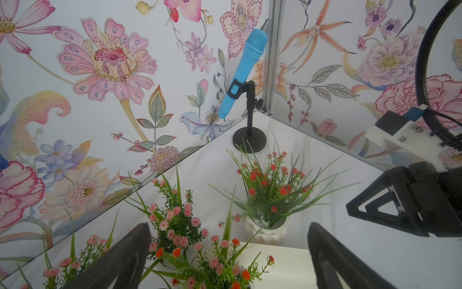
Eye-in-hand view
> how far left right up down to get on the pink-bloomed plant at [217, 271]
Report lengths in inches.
Left 0 inches, then down 4 inches.
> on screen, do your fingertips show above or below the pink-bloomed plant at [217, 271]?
Above.
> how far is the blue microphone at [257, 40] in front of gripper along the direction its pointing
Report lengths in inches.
Approximately 13 inches.
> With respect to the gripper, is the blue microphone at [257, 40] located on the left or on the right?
Right.
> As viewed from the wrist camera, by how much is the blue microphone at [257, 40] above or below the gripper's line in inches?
Up 4 inches.
